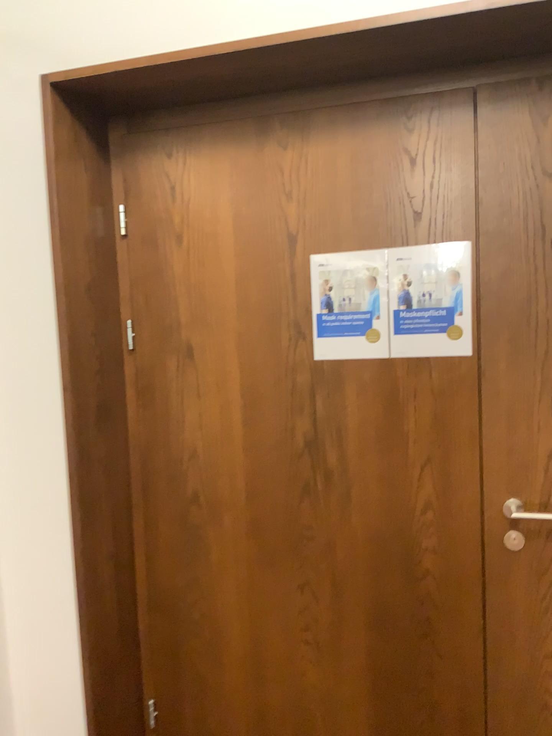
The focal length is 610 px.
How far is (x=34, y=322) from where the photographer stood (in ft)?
5.50

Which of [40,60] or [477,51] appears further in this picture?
[40,60]

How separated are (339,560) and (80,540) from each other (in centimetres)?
74

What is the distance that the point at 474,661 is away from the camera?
67.1 inches

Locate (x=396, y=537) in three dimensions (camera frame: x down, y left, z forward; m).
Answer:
(0.50, -0.34, 1.72)

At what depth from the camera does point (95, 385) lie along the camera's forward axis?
5.87 feet

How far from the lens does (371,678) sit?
1768mm

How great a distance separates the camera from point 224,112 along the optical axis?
69.7 inches

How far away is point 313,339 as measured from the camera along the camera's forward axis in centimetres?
174

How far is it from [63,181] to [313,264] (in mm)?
722

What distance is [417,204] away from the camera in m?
1.63

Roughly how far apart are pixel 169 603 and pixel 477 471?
1028 millimetres

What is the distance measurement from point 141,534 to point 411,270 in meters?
1.18

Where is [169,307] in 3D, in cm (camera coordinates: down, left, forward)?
(-16, 32, 187)

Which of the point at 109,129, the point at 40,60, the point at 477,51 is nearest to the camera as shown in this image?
the point at 477,51

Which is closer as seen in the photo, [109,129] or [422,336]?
[422,336]

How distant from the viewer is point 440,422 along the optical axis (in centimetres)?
166

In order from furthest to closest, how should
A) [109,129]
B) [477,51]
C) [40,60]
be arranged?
[109,129] > [40,60] > [477,51]

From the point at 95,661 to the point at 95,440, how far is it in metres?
0.64

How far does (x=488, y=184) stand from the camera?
1565 millimetres

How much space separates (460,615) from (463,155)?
1246mm

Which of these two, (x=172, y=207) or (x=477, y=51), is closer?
(x=477, y=51)

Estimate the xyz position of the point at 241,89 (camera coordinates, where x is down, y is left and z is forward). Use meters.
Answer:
(-0.75, 0.09, 1.68)
